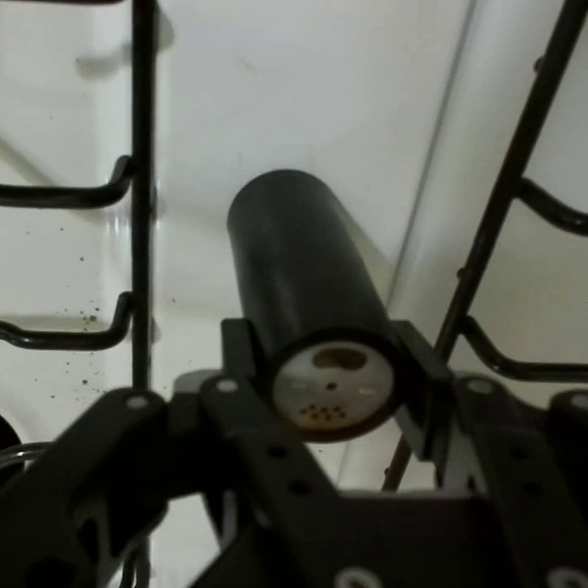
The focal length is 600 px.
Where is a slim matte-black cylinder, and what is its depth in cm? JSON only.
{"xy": [311, 303], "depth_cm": 15.3}
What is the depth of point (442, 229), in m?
0.246
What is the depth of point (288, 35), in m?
0.209
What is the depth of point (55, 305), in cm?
26.8
